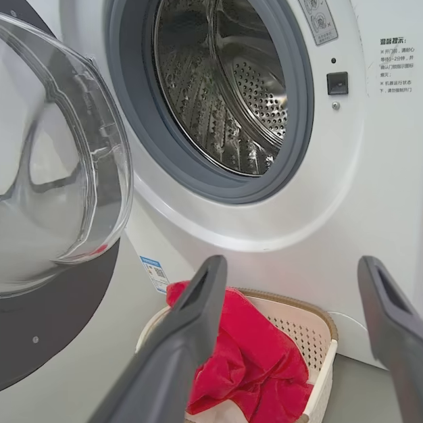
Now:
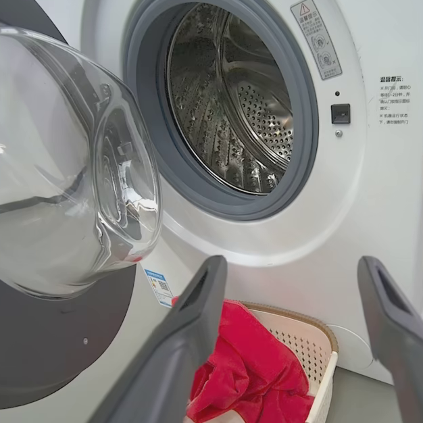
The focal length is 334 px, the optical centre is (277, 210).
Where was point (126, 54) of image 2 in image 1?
[107, 28]
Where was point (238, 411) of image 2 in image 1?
[235, 401]
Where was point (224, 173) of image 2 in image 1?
[219, 155]
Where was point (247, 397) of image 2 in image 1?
[244, 386]
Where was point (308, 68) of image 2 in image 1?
[301, 33]
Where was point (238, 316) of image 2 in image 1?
[235, 304]
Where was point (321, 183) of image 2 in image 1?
[318, 162]
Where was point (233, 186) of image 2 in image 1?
[228, 168]
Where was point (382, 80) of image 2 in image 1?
[382, 42]
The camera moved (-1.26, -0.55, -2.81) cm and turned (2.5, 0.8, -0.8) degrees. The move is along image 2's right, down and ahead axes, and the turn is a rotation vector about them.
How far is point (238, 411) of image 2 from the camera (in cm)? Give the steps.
Same point in image 1: (235, 401)
Lens distortion: small
Corrected for the turn = (235, 401) rotated by (-2.5, -0.8, 0.8) degrees = (226, 421)
Shift in x = 226 − 238 = -12 px
Pixels from centre = 226 − 277 = -51 px
Depth = (focal length × move right − pixels from centre × move ahead) / shift = (334 × (-1.26) − (-51) × (-2.81)) / (-12) = (-420.84 − 143.31) / (-12) = -564.15 / (-12) = 47.0 cm
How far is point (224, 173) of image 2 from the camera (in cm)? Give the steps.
Same point in image 1: (219, 155)
Lens distortion: small
Corrected for the turn = (219, 155) rotated by (-2.5, -0.8, 0.8) degrees = (215, 169)
Shift in x = 215 − 224 = -9 px, too small to triangulate
Depth ≈ 65.5 cm
